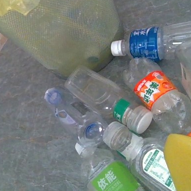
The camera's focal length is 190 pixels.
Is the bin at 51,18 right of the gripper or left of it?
That's left.
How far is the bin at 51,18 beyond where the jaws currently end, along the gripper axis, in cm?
The bin at 51,18: 22.6 centimetres.
